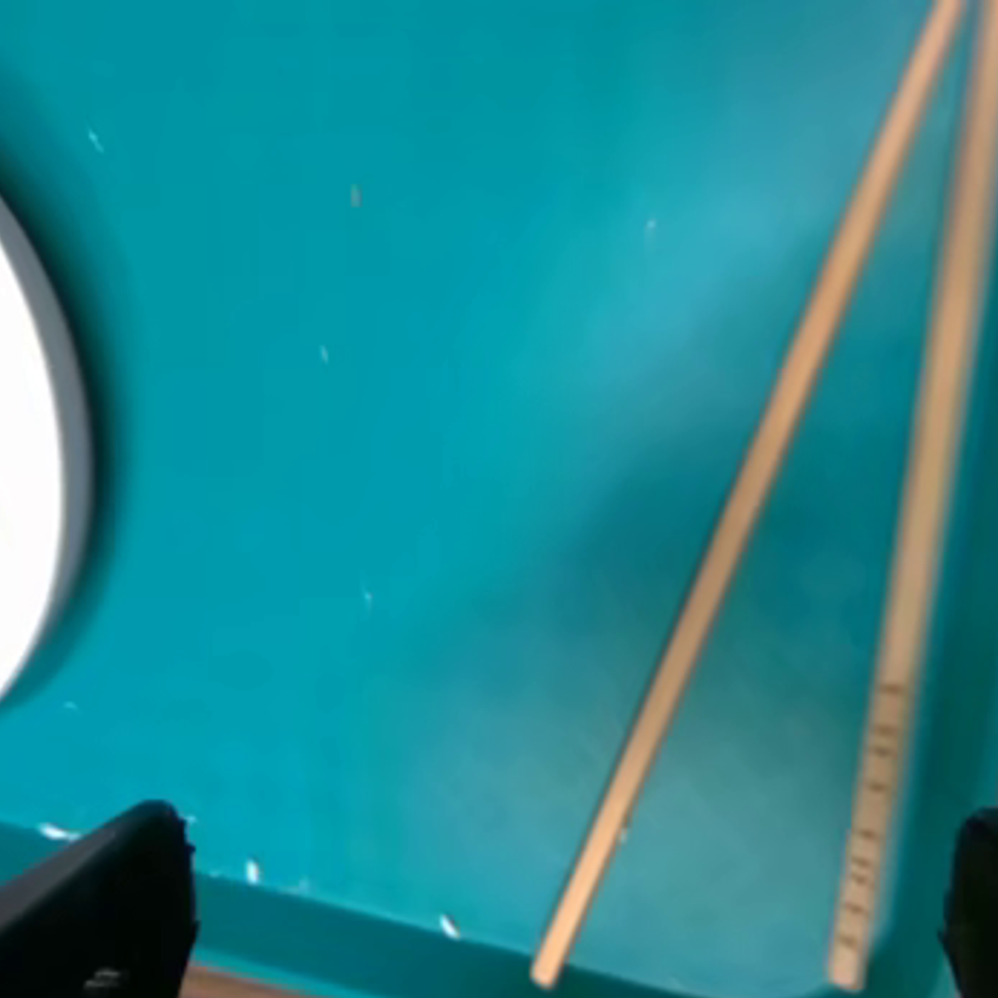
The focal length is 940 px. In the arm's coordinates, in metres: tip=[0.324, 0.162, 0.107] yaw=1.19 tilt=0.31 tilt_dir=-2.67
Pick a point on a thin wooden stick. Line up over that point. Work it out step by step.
Thin wooden stick: at (884, 162)
Spot straight below the gripper: (690, 563)
Error right in the picture: about 0.034 m
Error up in the picture: about 0.080 m
Picture right, in the arm's axes = (cos(yaw), sin(yaw)) = (cos(1.19), sin(1.19)) = (0.372, 0.928)
Picture up, in the arm's axes = (-sin(yaw), cos(yaw)) = (-0.928, 0.372)
Move = error right * picture right + error up * picture up = 0.034 * (0.372, 0.928) + 0.080 * (-0.928, 0.372) = (-0.062, 0.061) m
Target = tip + move = (0.324, 0.162) + (-0.062, 0.061) = (0.262, 0.223) m
Distance to move = sqrt((-0.062)^2 + 0.061^2) = 0.087 m
Lined up before moving (within 0.02 m)? 0.087 >= 0.02, so no
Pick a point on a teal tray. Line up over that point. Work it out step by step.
Teal tray: at (432, 228)
Spot straight below the gripper: (690, 563)
Error right in the picture: about -0.058 m
Error up in the picture: about 0.069 m
Picture right, in the arm's axes = (cos(yaw), sin(yaw)) = (cos(1.19), sin(1.19)) = (0.372, 0.928)
Picture up, in the arm's axes = (-sin(yaw), cos(yaw)) = (-0.928, 0.372)
Move = error right * picture right + error up * picture up = -0.058 * (0.372, 0.928) + 0.069 * (-0.928, 0.372) = (-0.086, -0.028) m
Target = tip + move = (0.324, 0.162) + (-0.086, -0.028) = (0.238, 0.134) m
Distance to move = sqrt((-0.086)^2 + (-0.028)^2) = 0.090 m
Lined up before moving (within 0.02 m)? 0.090 >= 0.02, so no
